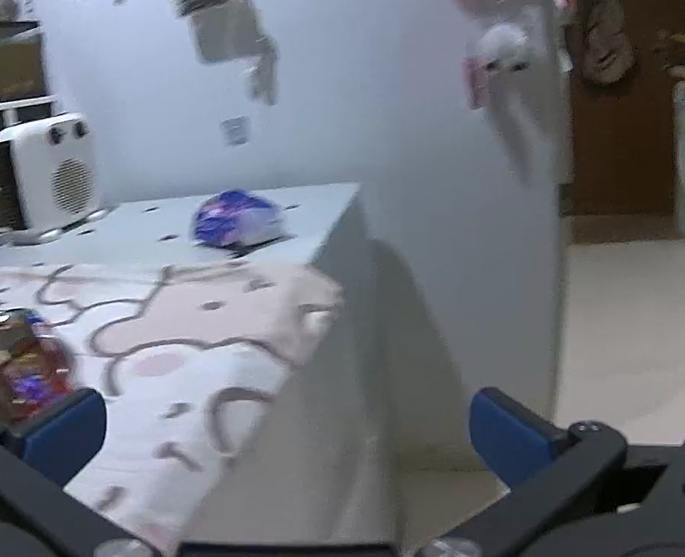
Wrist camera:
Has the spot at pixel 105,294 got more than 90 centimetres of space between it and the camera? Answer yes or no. no
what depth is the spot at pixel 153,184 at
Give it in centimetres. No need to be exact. 125 centimetres
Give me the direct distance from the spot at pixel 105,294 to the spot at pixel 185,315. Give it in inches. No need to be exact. 6 inches
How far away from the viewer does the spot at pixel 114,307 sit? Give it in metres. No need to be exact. 0.61 metres
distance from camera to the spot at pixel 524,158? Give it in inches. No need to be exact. 42 inches
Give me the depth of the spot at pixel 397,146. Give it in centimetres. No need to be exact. 112 centimetres
